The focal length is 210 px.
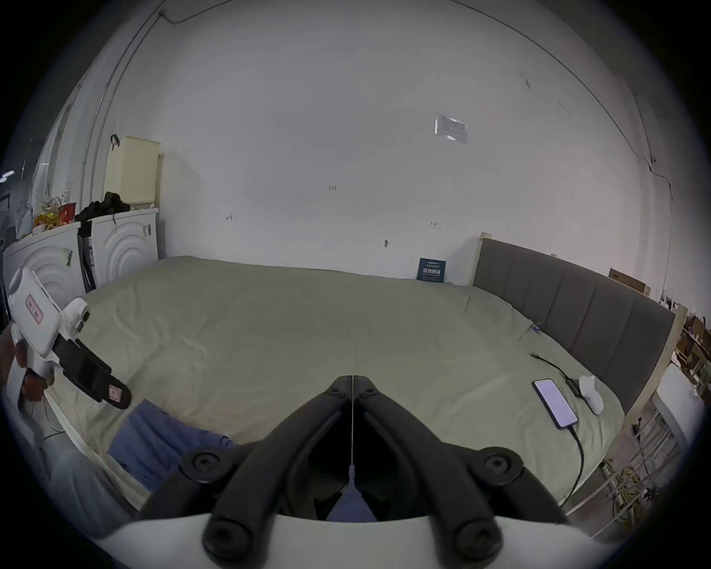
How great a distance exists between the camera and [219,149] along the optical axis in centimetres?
96.9

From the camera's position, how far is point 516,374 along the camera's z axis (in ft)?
1.335

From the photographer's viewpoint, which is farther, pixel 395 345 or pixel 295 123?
pixel 295 123

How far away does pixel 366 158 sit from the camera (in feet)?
3.402

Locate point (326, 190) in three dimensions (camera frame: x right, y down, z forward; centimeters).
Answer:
(-16.3, -52.5, 109.1)

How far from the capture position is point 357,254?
3.952 ft

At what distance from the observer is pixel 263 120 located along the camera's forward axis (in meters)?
0.933

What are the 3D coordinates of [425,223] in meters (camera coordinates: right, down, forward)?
(0.406, -0.356, 1.156)

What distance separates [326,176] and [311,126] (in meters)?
0.331

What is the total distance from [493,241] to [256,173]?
1.420 metres

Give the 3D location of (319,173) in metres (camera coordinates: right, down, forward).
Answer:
(-0.205, -0.618, 1.059)

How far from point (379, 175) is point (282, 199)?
1.865 feet

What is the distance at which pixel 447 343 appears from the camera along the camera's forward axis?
54.2 centimetres

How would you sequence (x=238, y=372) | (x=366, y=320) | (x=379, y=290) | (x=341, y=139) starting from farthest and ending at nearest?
(x=341, y=139) > (x=379, y=290) > (x=366, y=320) > (x=238, y=372)

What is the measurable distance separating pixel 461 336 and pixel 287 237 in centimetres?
102.8

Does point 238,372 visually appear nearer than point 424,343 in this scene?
Yes

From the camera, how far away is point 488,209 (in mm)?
1121

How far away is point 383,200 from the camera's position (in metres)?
1.112

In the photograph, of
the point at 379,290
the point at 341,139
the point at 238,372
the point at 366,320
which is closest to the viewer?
the point at 238,372

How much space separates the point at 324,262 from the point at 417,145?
2.923 ft

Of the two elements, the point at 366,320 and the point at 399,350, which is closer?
the point at 399,350

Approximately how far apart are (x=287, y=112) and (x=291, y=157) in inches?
12.27

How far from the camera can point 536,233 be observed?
1162 millimetres
